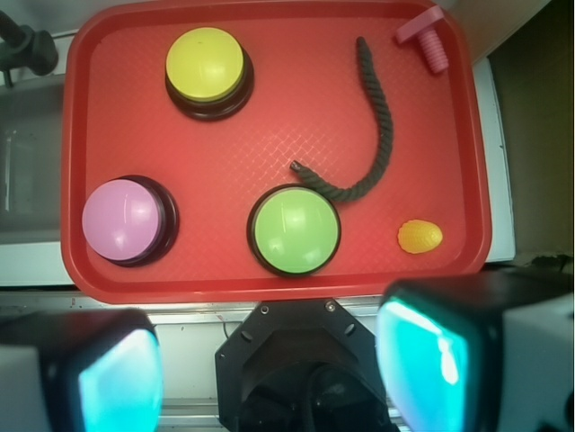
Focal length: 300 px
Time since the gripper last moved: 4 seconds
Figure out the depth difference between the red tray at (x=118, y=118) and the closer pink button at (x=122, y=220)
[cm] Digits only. 4.5
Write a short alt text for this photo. Colourful round buttons, a rope and small toys lie on a tray beneath a robot gripper.
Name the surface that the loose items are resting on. A red plastic tray
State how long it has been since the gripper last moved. It has been 4 seconds since the gripper last moved.
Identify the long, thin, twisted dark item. A piece of rope
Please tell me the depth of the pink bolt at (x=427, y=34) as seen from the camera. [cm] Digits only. 27.7
